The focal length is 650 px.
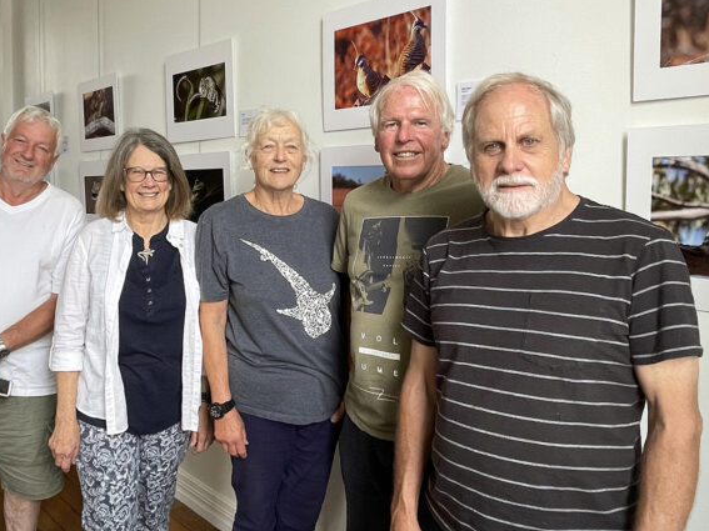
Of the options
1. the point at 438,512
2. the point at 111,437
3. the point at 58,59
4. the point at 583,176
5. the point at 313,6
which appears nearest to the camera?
the point at 438,512

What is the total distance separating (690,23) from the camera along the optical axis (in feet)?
4.82

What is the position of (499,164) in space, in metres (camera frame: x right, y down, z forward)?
(0.29, -0.20, 1.28)

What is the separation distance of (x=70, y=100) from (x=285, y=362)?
353cm

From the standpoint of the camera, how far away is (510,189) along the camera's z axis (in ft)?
4.13

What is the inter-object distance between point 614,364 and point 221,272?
1351 mm

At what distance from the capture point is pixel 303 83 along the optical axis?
273 centimetres

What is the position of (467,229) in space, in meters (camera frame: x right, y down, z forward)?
(0.25, -0.08, 1.44)

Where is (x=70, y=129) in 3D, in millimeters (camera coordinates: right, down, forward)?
(-1990, -971, 4771)

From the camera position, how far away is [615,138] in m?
1.67

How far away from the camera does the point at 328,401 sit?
2.13 metres

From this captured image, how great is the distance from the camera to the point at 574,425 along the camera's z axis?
1.18 metres

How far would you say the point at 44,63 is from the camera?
5192 mm

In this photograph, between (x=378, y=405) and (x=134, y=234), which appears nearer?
(x=378, y=405)

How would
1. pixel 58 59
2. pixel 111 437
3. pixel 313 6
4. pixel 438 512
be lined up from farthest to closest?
pixel 58 59 → pixel 313 6 → pixel 111 437 → pixel 438 512

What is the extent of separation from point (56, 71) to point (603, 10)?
445 centimetres

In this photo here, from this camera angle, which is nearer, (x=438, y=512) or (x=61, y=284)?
(x=438, y=512)

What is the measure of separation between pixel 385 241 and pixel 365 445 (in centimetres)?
59

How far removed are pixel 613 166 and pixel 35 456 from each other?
7.68ft

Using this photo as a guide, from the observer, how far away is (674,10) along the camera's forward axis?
1.49 metres

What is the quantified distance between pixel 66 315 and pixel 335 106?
1.20 m

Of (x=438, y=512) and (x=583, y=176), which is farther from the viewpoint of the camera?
(x=583, y=176)

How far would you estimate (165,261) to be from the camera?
2159mm
